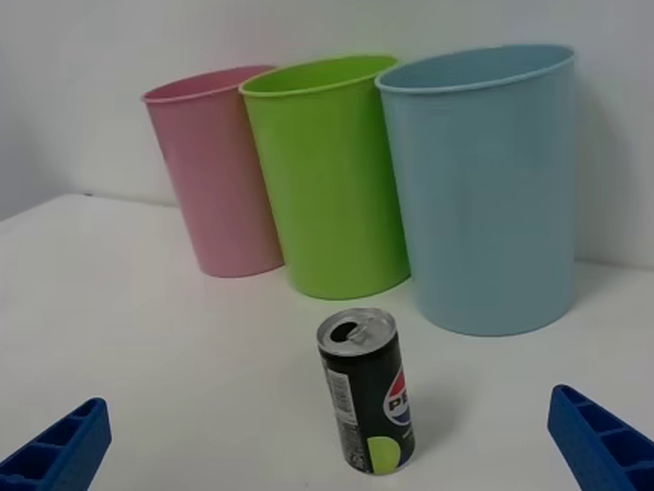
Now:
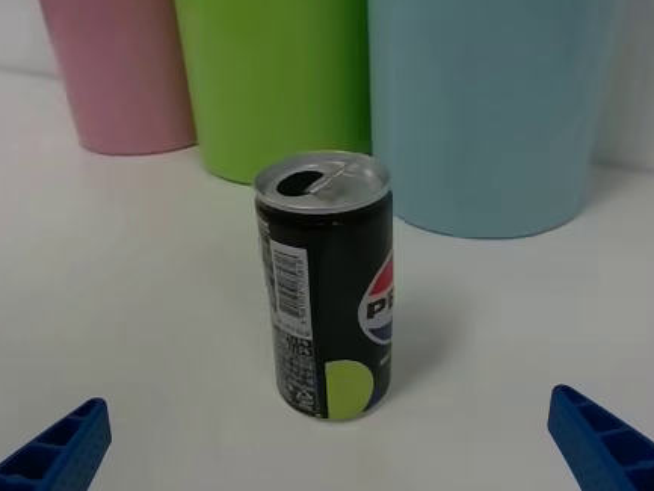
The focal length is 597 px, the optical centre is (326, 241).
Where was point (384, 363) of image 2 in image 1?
[406, 436]
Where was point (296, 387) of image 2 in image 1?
[352, 453]
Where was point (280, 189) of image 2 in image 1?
[332, 337]
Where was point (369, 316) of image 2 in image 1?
[391, 409]
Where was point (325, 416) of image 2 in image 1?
[371, 471]
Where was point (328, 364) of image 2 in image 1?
[369, 439]
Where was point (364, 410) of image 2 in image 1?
[397, 466]
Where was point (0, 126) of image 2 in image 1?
[139, 254]
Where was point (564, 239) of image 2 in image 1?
[552, 333]
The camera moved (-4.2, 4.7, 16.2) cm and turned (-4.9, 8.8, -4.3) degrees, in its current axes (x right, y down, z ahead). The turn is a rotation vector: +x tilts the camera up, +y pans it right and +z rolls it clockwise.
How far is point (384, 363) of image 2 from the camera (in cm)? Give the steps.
Match in image 1: (406, 436)
Lens distortion: small
With the camera's turn undone = (406, 436) rotated by (4.9, -8.8, 4.3) degrees = (301, 382)
Parallax in x = 301 - 384 = -83 px
Pixels from centre = 301 - 326 = -25 px
Depth = (focal length * move right - pixels from centre * move ahead) / parallax = (597 * (-4.2) - (-25) * 16.2) / (-83) = (-2507.4 - (-405)) / (-83) = -2102.4 / (-83) = 25.3 cm
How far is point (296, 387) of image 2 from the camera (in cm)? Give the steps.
Match in image 1: (352, 453)
Lens distortion: small
With the camera's turn undone = (352, 453) rotated by (4.9, -8.8, 4.3) degrees = (247, 396)
Parallax in x = 247 - 296 = -49 px
Pixels from centre = 247 - 326 = -79 px
Depth = (focal length * move right - pixels from centre * move ahead) / parallax = (597 * (-4.2) - (-79) * 16.2) / (-49) = (-2507.4 - (-1279.8)) / (-49) = -1227.6 / (-49) = 25.1 cm
